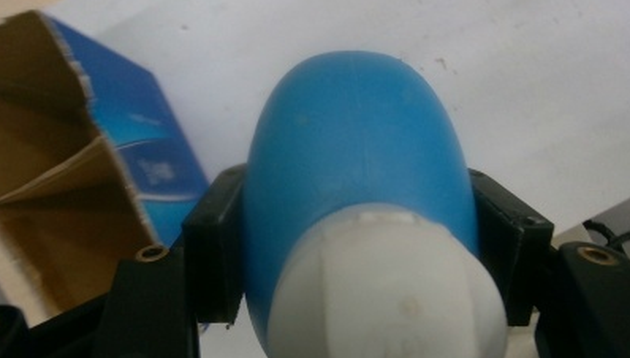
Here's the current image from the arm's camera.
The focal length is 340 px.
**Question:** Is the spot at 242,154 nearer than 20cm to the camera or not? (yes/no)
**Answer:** no

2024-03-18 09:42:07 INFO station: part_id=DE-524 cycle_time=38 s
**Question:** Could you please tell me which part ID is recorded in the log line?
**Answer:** The part ID is DE-524.

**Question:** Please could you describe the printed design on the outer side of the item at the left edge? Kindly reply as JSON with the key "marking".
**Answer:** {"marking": "shades of blue with a blurry, paler patch"}

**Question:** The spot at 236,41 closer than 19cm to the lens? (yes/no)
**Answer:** no

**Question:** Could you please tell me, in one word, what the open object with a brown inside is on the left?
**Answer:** Box

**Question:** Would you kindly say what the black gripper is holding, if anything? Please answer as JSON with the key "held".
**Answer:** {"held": "a rounded blue bottle with a white cap"}

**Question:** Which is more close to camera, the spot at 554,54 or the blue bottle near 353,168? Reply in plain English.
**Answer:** It looks like the blue bottle near 353,168 is nearer.

